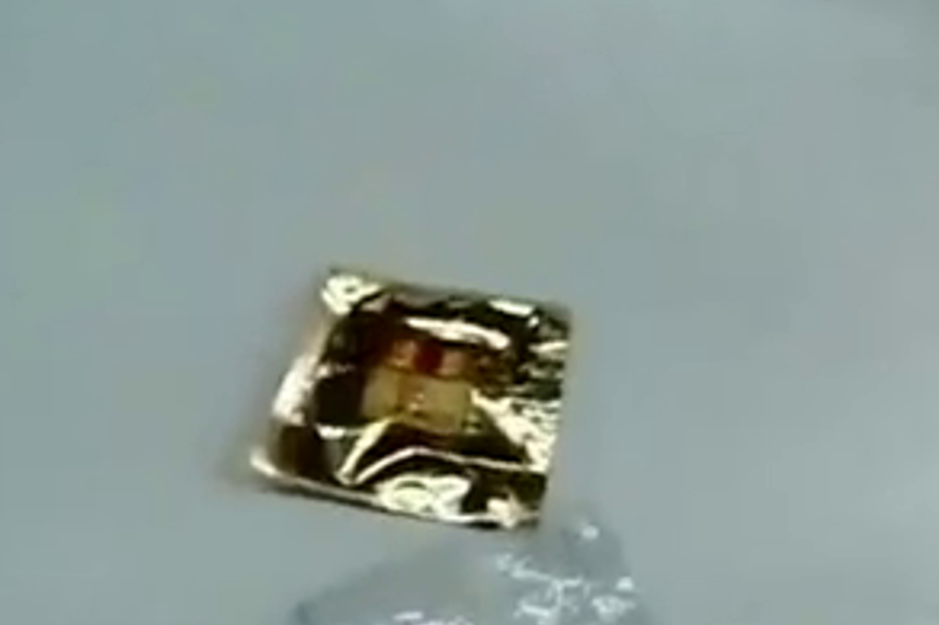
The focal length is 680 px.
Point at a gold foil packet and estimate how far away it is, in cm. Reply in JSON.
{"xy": [418, 405], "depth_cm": 15.5}
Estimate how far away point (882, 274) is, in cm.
17.9
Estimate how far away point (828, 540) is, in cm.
13.3
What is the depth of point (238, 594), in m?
0.13
